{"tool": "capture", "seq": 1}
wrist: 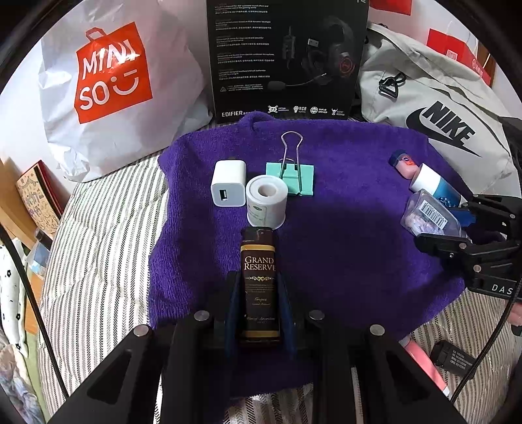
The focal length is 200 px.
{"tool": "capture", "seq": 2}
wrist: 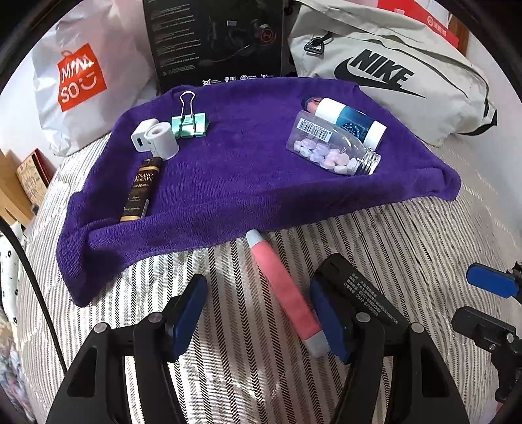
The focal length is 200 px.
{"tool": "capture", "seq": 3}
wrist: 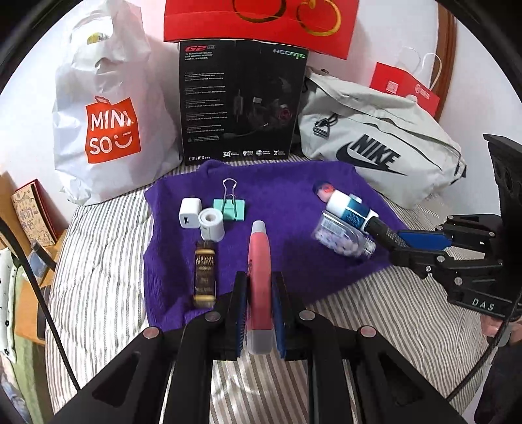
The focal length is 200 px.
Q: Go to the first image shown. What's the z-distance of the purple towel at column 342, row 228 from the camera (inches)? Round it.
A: It's about 6in away.
